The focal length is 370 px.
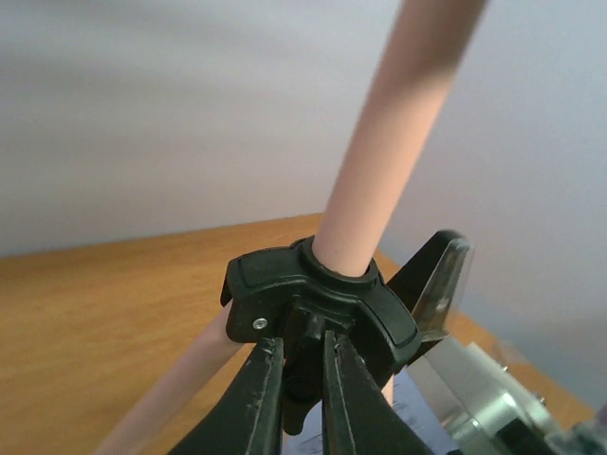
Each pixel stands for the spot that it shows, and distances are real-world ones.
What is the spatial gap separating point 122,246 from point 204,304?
0.169 m

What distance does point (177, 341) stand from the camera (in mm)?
446

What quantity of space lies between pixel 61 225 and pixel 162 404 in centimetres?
47.9

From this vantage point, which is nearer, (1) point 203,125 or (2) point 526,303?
(1) point 203,125

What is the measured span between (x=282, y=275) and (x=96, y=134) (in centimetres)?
46.7

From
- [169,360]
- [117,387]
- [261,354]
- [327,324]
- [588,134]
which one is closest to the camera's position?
[261,354]

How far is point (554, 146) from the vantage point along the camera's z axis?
1.948 ft

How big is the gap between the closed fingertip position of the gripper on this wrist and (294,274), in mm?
24

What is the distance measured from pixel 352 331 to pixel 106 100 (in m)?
0.473

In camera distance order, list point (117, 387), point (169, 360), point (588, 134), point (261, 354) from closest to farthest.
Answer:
1. point (261, 354)
2. point (117, 387)
3. point (169, 360)
4. point (588, 134)

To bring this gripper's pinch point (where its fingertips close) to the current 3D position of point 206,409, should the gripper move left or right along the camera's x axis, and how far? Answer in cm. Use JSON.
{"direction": "left", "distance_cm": 9.8}

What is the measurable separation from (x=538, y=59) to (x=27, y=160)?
757mm

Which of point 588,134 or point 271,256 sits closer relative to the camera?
point 271,256

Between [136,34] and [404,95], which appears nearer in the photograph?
[404,95]

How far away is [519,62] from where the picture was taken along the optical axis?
617mm

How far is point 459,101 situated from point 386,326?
701mm

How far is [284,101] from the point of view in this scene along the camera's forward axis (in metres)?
0.641

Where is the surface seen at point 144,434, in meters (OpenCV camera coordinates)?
(-0.057, 0.076, 0.134)

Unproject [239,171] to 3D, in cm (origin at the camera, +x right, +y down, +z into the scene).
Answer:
(-10.8, -9.5, 66.0)

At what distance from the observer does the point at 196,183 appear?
0.616m

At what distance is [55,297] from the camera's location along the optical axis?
448 millimetres

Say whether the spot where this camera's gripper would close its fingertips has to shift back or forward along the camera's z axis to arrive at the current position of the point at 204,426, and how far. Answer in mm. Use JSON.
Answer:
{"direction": "back", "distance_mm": 41}

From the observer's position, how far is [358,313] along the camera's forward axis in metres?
0.109

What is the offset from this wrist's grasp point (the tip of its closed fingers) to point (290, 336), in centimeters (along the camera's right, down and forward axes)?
(-0.3, -0.2, 1.1)

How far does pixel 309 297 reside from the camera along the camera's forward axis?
0.359 ft

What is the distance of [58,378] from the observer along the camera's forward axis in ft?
1.197

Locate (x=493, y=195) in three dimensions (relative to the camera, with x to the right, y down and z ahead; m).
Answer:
(0.349, -0.052, 0.667)
